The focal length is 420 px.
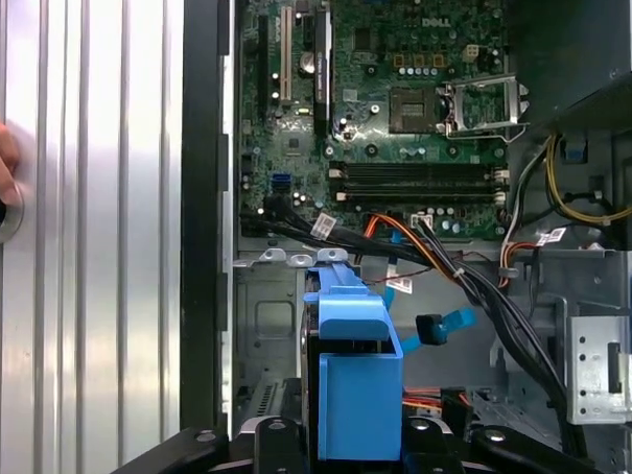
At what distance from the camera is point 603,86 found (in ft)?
0.87

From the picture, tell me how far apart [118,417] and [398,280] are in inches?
11.64

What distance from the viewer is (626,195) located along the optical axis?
37.9 centimetres

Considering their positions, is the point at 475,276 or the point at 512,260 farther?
the point at 512,260

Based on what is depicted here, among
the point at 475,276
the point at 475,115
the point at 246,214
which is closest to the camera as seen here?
the point at 475,276

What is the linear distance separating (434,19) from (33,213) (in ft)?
1.39

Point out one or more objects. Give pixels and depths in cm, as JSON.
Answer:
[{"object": "disk", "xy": [353, 379], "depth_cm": 10.6}]

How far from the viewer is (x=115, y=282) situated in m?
0.40

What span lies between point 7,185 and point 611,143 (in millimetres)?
564

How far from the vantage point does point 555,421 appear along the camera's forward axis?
311 millimetres

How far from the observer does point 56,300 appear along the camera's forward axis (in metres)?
0.39

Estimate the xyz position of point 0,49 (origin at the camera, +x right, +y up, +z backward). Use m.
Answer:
(-0.309, 0.184, -0.401)

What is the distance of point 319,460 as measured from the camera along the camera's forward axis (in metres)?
0.11

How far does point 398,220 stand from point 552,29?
0.19m

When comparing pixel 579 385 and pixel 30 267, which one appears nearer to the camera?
pixel 579 385

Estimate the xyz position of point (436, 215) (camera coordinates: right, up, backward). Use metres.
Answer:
(0.109, 0.019, -0.376)

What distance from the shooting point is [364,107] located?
1.255 ft

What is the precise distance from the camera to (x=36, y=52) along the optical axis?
402 mm
